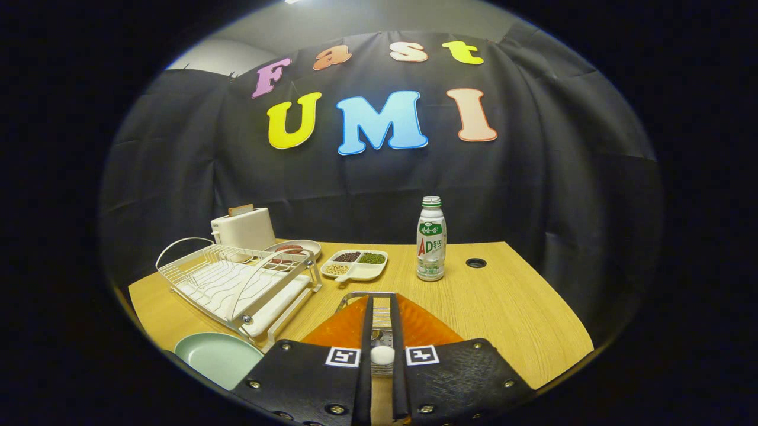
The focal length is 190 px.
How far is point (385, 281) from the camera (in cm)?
40.9
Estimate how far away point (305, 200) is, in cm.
76.4
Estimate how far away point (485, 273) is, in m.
0.39
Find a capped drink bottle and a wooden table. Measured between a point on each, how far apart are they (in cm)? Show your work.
Capped drink bottle: pixel (431, 239), depth ≈ 36.7 cm
Wooden table: pixel (509, 307), depth ≈ 25.3 cm
Difference across the image ≈ 18.4 cm
Depth difference = 36.7 − 25.3 = 11.4 cm
Straight-line distance = √(difference across the image² + depth difference²) = √(18.4² + 11.4²) = 21.6 cm
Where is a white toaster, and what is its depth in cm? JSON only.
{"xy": [244, 229], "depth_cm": 49.3}
